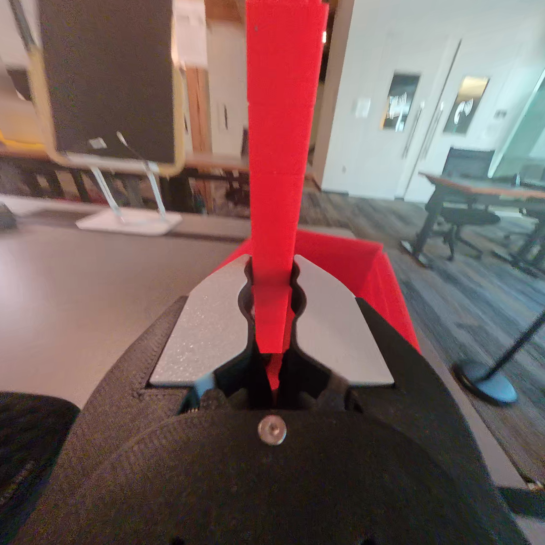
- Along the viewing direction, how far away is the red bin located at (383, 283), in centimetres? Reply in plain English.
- From the lens, the red bin located at (383, 283) is about 32 cm away.
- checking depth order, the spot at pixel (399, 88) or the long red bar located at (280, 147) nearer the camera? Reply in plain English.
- Of the two, the spot at pixel (399, 88) and the long red bar located at (280, 147), the one nearest the camera is the long red bar located at (280, 147).
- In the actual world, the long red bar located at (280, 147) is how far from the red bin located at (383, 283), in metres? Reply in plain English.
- Measured point to point, the long red bar located at (280, 147) and the red bin located at (383, 283) are 0.29 m apart.
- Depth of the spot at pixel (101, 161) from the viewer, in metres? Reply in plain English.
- In camera coordinates, the spot at pixel (101, 161) has a depth of 0.54 m.
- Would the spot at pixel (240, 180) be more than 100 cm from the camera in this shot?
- yes
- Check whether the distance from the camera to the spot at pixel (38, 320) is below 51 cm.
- yes
